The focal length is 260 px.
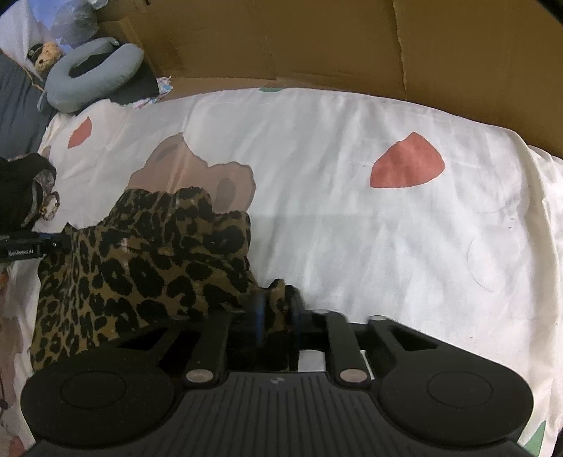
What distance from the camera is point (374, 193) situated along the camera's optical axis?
19.1 cm

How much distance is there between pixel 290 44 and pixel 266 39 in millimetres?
42

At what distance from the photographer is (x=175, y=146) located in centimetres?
29.0

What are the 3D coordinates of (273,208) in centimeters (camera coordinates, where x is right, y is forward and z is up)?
(-0.3, 21.0, 2.3)

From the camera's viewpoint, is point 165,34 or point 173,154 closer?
point 173,154

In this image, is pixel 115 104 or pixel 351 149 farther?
pixel 115 104

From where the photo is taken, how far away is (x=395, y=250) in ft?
0.53

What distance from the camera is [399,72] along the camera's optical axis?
0.743ft

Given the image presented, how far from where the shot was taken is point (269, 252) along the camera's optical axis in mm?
190

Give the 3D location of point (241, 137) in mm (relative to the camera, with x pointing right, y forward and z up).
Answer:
(-39, 270, 108)

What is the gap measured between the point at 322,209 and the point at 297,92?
18.4 centimetres

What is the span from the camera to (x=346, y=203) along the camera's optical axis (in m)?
0.19

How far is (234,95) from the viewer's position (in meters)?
0.32

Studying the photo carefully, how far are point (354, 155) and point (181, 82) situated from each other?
492 millimetres

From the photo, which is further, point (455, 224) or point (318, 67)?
point (318, 67)

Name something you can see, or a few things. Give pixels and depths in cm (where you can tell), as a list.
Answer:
- sheet (352, 229): 18.1 cm
- garment (140, 267)

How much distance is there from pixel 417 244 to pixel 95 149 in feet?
1.69

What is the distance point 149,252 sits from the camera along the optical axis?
0.14 metres
